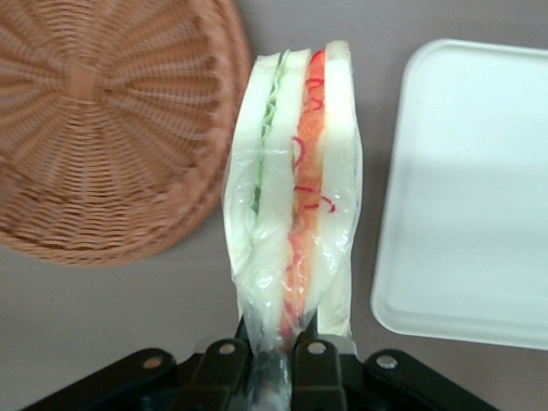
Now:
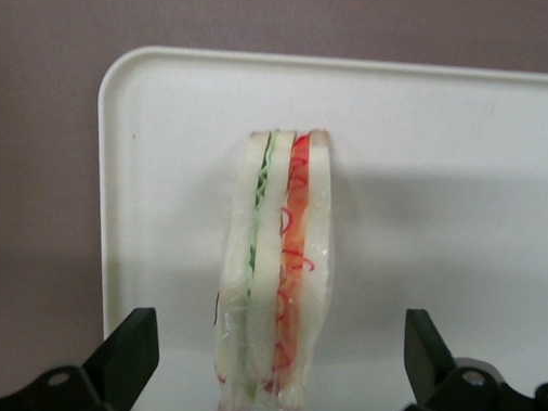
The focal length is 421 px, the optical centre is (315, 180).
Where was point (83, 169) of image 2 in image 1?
[376, 125]
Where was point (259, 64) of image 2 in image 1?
[517, 55]
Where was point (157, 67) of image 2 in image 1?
[444, 54]
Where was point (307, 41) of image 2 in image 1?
out of view
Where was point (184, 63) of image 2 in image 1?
[464, 52]
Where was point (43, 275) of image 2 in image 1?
hidden
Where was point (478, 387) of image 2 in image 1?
on the gripper
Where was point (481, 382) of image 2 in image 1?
on the gripper
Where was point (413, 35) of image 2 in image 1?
out of view
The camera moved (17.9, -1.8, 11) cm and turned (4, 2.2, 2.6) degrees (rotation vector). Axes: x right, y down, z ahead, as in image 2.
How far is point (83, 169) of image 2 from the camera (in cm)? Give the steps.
Same point in image 1: (376, 125)
Lens distortion: small
With the camera's turn undone = (376, 125) rotated by (-4, -2.2, -2.6) degrees = (357, 153)
Disparity in x = 357 − 83 = 274 px
Pixels from centre = 357 − 315 = 42 px
Depth = (focal length × move right − pixels from centre × move ahead) / disparity = (421 × 17.9 − 42 × 11) / 274 = (7535.9 − 462) / 274 = 7073.9 / 274 = 25.8 cm
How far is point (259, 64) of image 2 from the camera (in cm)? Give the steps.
Same point in image 1: (517, 55)
Lens distortion: small
With the camera's turn undone = (517, 55) rotated by (-4, -2.2, -2.6) degrees = (489, 80)
Disparity in x = 489 − 259 = 230 px
Pixels from centre = 489 − 315 = 174 px
Depth = (focal length × move right − pixels from centre × move ahead) / disparity = (421 × 17.9 − 174 × 11) / 230 = (7535.9 − 1914) / 230 = 5621.9 / 230 = 24.4 cm
